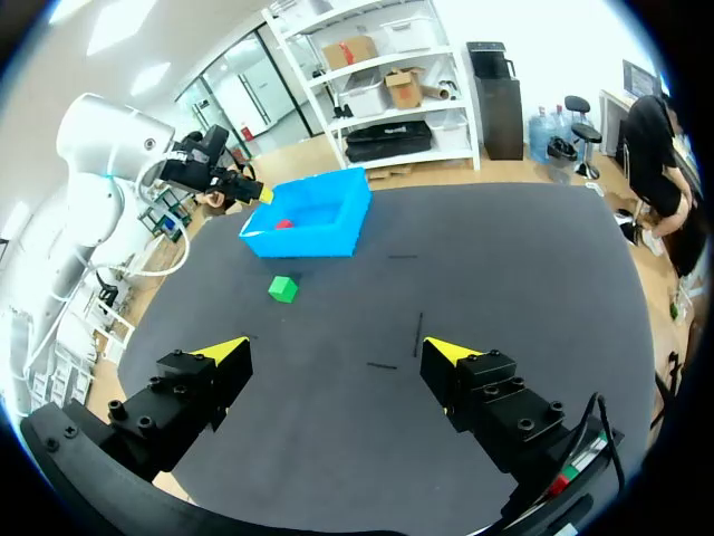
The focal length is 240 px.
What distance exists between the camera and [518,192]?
1.094 feet

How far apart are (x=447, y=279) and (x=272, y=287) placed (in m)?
0.26

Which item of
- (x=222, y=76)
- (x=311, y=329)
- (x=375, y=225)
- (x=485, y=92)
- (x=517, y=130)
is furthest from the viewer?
(x=222, y=76)

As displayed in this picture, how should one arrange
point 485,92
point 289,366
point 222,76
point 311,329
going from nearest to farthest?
point 289,366 < point 311,329 < point 485,92 < point 222,76

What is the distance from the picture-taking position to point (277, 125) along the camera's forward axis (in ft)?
11.52

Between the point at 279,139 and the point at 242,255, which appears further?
the point at 279,139

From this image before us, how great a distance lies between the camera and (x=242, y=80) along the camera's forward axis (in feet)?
9.20

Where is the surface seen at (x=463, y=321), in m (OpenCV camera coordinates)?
(0.141, 0.072, 0.249)

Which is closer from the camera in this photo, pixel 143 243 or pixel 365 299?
pixel 365 299

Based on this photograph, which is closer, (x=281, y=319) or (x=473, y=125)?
(x=281, y=319)

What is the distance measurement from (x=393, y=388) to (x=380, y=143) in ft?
6.10

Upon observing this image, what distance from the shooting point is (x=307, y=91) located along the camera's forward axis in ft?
4.71

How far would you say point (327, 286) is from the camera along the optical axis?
36.7 cm

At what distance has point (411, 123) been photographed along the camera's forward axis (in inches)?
67.31

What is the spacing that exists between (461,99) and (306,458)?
72.22 inches

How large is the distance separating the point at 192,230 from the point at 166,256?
577 mm

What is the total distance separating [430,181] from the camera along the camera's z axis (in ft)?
5.39

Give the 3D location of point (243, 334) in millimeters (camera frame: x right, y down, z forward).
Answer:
(-172, 126, 364)

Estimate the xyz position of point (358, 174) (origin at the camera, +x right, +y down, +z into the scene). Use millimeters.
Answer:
(26, -155, 409)

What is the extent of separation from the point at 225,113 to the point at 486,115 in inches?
163.15

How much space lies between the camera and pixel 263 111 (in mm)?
3291

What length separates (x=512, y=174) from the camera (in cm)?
135.7

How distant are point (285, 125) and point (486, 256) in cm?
413.5
